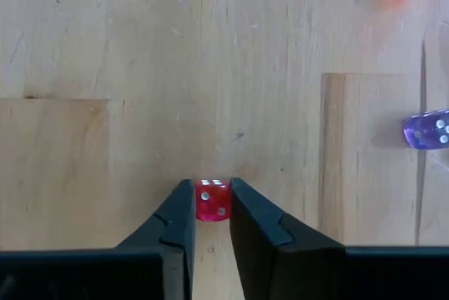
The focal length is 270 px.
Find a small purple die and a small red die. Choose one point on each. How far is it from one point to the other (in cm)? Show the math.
Small purple die: at (431, 129), depth ≈ 10.2 cm
Small red die: at (212, 201), depth ≈ 10.2 cm
Difference across the image ≈ 8.8 cm
Depth difference = 10.2 - 10.2 = 0.0 cm
Distance = √(difference across the image² + depth difference²) = √(8.8² + 0.0²) = 8.8 cm
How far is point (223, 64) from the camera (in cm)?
10.7
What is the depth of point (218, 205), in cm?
10.2
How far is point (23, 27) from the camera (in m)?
0.103
